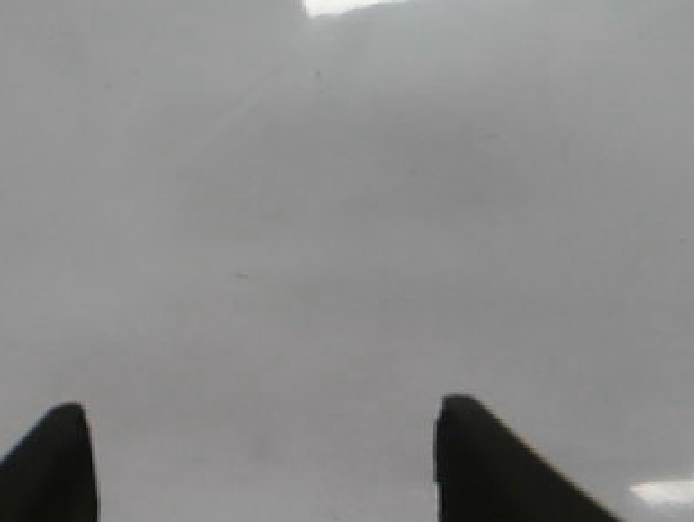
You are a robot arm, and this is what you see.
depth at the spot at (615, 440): 25 centimetres.
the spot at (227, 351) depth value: 27 centimetres.
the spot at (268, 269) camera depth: 27 centimetres.
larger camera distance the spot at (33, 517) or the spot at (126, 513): The spot at (126, 513).
